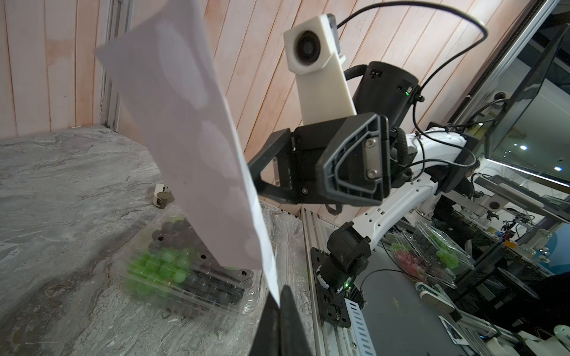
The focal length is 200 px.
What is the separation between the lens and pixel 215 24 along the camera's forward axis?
1.901 feet

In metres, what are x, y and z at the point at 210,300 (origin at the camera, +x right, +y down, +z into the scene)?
(-0.098, 0.157, 0.282)

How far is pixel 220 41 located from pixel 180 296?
24.73 inches

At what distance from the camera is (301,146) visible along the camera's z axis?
18.0 centimetres

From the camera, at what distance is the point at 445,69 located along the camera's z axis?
0.602 metres

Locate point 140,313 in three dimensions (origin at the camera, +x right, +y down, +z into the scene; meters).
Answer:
(-0.192, 0.169, 0.275)

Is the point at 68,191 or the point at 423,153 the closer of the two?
the point at 423,153

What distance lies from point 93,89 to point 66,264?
53.1 centimetres

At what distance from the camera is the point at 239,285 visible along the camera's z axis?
314mm

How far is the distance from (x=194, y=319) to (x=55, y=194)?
0.335m

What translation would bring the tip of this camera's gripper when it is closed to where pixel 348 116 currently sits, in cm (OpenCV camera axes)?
(5.5, -10.0, 6.4)

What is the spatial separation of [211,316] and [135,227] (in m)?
0.216

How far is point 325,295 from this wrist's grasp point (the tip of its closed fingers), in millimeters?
405

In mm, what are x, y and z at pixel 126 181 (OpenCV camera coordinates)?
(-360, -2, 468)

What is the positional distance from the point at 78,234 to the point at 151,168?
0.838 feet

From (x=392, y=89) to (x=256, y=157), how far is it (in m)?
0.172

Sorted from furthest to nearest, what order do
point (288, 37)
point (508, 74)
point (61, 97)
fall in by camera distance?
1. point (508, 74)
2. point (61, 97)
3. point (288, 37)

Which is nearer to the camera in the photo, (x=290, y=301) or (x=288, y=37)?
(x=290, y=301)

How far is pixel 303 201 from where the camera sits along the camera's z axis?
18.1 cm

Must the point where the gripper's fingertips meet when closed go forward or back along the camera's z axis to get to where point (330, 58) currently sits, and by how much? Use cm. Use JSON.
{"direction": "forward", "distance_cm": 5.8}

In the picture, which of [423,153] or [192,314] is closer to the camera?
[192,314]

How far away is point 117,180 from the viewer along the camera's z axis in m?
0.457

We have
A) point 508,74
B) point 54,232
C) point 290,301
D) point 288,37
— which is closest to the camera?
point 290,301

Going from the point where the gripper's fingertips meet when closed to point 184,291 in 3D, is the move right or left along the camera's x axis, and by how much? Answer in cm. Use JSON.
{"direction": "left", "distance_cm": 12.9}

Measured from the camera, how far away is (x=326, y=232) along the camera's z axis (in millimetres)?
686

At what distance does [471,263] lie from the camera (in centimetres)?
63.1

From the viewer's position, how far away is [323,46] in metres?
0.149
